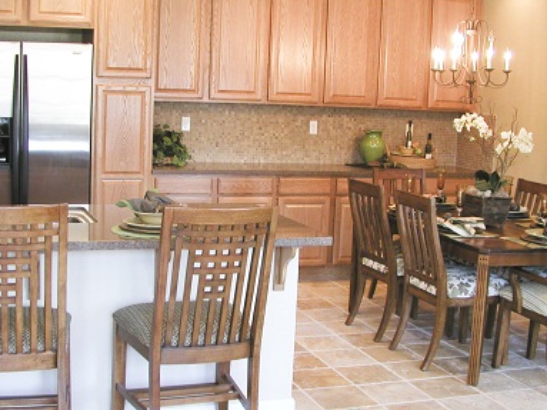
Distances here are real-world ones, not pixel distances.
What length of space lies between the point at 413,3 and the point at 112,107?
2.58 metres

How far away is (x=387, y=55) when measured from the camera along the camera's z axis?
22.4 ft

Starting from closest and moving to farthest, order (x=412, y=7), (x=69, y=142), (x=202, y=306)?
(x=202, y=306) < (x=69, y=142) < (x=412, y=7)

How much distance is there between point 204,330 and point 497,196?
2341mm

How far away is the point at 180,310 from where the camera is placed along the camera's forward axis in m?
3.31

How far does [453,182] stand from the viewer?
6.97 meters

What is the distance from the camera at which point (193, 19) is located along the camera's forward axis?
247 inches

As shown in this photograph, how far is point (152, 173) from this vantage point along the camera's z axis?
19.8ft

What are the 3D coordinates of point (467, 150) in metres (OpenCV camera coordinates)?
(1.64, -0.46, 7.38)

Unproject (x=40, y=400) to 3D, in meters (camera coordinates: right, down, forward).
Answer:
(-0.85, 0.71, 3.11)

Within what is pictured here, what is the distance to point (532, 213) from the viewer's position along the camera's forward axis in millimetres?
5689

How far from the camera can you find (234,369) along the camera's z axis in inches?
148

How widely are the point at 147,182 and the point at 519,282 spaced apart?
264 cm

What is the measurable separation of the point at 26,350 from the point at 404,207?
2449mm

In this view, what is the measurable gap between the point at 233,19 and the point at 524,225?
8.66 feet

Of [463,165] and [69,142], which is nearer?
[69,142]

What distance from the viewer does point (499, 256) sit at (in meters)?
4.39

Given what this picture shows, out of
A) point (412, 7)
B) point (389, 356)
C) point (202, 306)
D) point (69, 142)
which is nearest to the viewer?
point (202, 306)

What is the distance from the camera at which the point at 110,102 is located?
585cm

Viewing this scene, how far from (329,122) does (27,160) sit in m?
2.58

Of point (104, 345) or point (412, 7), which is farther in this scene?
point (412, 7)

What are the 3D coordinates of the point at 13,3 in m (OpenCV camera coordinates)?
(-1.70, -1.32, 5.63)

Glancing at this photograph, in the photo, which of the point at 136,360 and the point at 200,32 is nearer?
the point at 136,360
